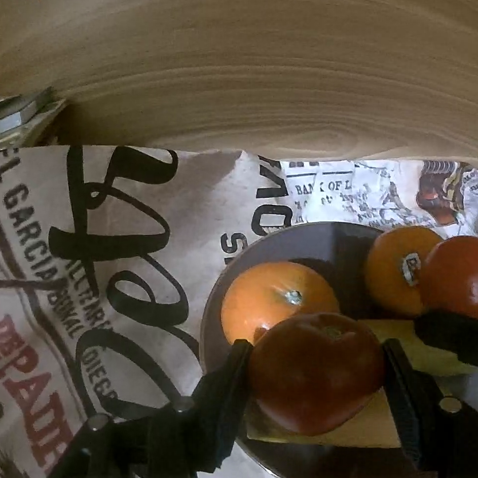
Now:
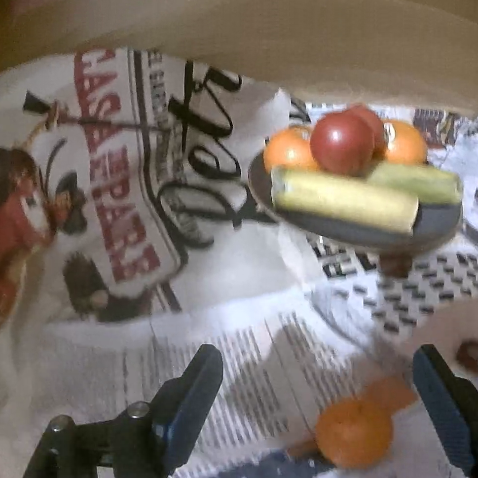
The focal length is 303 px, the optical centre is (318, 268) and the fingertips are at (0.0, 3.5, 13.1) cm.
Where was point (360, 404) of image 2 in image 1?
out of view
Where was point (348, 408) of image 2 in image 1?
out of view
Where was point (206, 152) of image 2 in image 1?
[133, 280]
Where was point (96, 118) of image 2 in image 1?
out of view
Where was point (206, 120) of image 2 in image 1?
[122, 238]
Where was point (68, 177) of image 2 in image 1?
out of view
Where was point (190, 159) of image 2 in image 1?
[111, 296]
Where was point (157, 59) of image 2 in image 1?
[11, 165]
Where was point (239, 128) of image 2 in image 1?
[180, 230]
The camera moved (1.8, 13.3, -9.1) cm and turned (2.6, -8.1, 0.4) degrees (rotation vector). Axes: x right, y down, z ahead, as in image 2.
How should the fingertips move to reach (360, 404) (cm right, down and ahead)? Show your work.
Match in image 1: out of view, so can't triangulate
Estimated depth ≈ 12.2 cm
Right of the camera ≈ 1.9 cm
Down from the camera ≈ 5.9 cm
Offset = (right, down, depth) − fingertips = (1.9, 5.9, 12.2) − (0.0, 3.5, 13.1) = (1.9, 2.4, -0.9) cm
Between the fingers? no
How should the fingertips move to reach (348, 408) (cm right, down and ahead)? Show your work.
Match in image 1: out of view, so can't triangulate
Estimated depth ≈ 11.9 cm
Right of the camera ≈ 1.3 cm
Down from the camera ≈ 6.0 cm
Offset = (right, down, depth) − fingertips = (1.3, 6.0, 11.9) − (0.0, 3.5, 13.1) = (1.3, 2.5, -1.2) cm
Between the fingers? no
